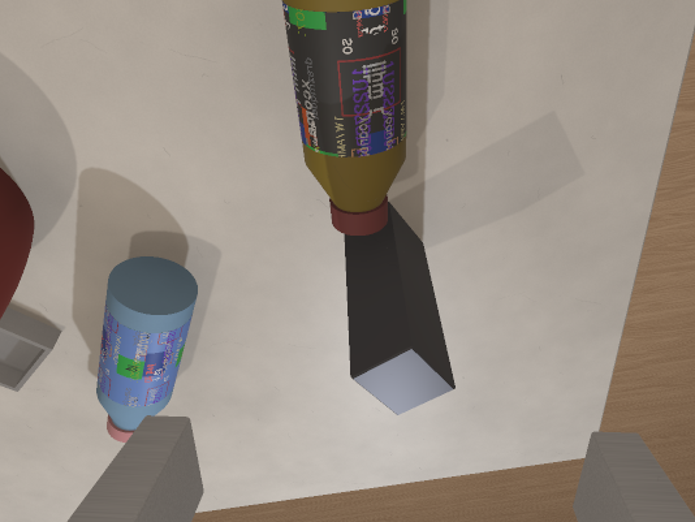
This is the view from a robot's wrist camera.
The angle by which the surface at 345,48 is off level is 3°.
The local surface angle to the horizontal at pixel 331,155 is 26°.
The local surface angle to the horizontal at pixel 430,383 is 0°.
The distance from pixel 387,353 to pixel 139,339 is 155 mm.
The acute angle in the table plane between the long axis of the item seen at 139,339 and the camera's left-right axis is 69°.
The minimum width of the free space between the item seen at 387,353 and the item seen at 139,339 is 91 mm.
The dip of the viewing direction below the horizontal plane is 51°.
